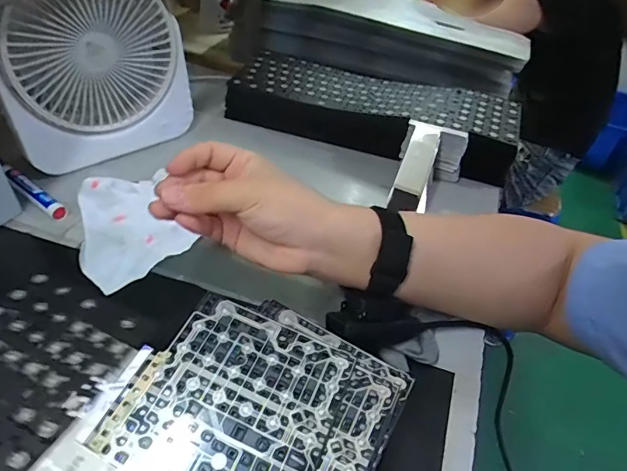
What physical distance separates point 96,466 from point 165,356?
73mm

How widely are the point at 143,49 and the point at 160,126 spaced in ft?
0.29

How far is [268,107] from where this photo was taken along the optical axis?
0.61 m

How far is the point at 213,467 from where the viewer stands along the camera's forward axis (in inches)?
10.41

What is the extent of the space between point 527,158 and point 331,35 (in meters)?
0.69

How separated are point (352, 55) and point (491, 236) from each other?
44.7 centimetres

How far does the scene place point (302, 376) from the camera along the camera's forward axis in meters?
0.31

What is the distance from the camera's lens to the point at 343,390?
30.6cm

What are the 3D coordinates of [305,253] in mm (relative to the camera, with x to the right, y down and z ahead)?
(-6, 13, 333)

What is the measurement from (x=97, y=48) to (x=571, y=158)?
3.670ft

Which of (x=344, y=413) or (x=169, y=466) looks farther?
(x=344, y=413)

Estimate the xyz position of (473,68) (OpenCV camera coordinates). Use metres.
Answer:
(0.238, -0.249, 0.683)

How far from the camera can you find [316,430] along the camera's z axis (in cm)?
28.5

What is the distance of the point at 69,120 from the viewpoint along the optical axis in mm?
484

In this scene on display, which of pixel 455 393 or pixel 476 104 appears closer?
pixel 455 393

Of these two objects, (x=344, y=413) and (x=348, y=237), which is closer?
(x=344, y=413)

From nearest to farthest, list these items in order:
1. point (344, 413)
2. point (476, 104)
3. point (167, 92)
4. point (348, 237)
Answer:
point (344, 413) → point (348, 237) → point (167, 92) → point (476, 104)

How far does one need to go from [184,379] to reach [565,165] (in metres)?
1.16

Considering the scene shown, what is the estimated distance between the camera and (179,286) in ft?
1.36

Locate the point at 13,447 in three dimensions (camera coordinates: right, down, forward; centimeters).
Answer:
(-17.2, 12.2, 26.3)

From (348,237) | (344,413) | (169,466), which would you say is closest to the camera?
(169,466)

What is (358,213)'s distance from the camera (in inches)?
13.67

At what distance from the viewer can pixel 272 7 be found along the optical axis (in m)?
0.70
